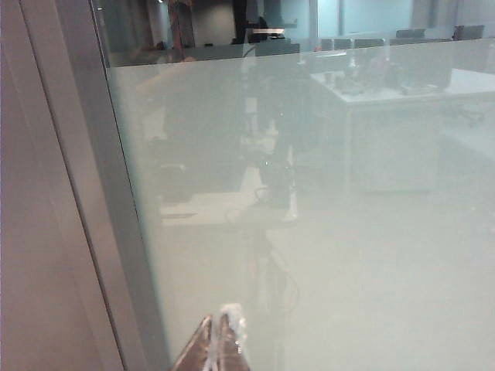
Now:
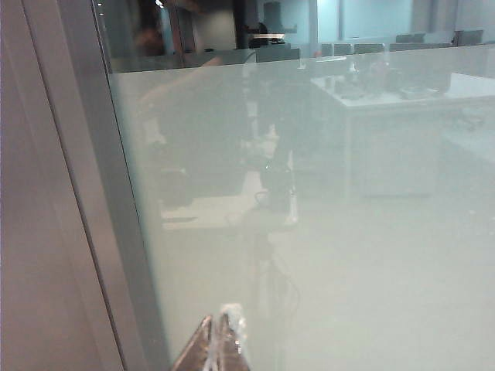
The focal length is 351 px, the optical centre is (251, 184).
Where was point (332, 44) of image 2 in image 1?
[332, 39]
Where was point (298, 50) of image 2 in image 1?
[297, 45]
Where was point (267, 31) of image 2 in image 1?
[267, 26]
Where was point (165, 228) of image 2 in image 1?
[165, 224]
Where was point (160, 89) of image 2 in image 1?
[159, 84]
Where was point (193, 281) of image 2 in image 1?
[192, 278]
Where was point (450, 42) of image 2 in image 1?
[450, 37]
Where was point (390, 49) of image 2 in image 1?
[391, 44]
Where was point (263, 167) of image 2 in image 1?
[262, 163]
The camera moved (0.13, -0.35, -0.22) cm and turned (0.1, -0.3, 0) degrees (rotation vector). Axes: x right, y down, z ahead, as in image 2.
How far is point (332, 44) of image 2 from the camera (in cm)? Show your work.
Match in image 1: (332, 39)
Lens distortion: small
Without the rotation = (332, 39) rotated by (-0.1, 0.3, 0) degrees = (334, 40)
Disparity in y = 40 - 44 = -4 px, too small to triangulate
Estimated depth ≈ 33.1 cm
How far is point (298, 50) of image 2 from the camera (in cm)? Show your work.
Match in image 1: (297, 45)
Lens distortion: small
Without the rotation = (297, 45) rotated by (-0.1, 0.3, 0) degrees = (299, 46)
Disparity in y = 46 - 50 = -4 px, too small to triangulate
Estimated depth ≈ 33.5 cm
